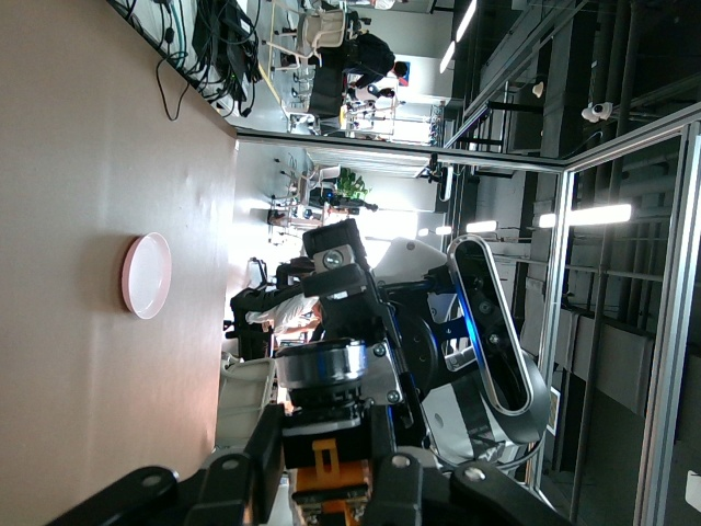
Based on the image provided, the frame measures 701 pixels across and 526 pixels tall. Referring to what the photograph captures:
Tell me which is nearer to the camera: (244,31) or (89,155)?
(89,155)

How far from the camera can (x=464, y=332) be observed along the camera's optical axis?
0.29 meters

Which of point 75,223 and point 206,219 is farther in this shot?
point 206,219

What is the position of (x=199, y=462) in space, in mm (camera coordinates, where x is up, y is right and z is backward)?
(-648, -512, -1400)

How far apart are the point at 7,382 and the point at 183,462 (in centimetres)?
82.3

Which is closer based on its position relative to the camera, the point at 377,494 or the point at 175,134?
the point at 377,494

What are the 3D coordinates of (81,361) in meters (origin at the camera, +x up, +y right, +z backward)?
(-0.157, -0.459, -0.709)

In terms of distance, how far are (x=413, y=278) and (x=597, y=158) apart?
153.4 centimetres

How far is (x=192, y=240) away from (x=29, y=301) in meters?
0.59

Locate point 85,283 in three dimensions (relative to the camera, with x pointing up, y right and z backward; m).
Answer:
(-0.026, -0.444, -0.698)

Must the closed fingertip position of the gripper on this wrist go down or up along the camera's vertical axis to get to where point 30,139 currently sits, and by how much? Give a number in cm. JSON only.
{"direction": "up", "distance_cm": 23.1}

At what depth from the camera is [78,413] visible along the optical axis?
714mm

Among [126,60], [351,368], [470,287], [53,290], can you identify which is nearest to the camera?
[351,368]

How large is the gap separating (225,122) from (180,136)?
1.211 ft

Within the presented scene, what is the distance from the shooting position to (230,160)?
1.43 m

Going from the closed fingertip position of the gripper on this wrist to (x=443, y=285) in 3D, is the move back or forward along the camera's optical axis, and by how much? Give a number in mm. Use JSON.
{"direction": "forward", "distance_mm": 127}

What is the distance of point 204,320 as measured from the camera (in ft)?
4.33

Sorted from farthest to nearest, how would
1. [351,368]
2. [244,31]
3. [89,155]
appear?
[244,31], [89,155], [351,368]

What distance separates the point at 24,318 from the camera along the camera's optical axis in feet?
1.88

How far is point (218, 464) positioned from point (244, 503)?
2.6 centimetres

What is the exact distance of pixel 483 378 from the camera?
27.6 cm

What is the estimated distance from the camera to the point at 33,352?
23.39 inches

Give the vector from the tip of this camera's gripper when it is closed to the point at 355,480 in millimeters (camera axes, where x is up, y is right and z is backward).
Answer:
(-5, 11, 30)

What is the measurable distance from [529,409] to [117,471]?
90.6cm

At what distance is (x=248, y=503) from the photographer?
0.330 ft

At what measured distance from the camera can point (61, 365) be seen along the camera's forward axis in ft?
2.16

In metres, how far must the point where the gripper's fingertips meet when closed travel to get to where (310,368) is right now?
0.04
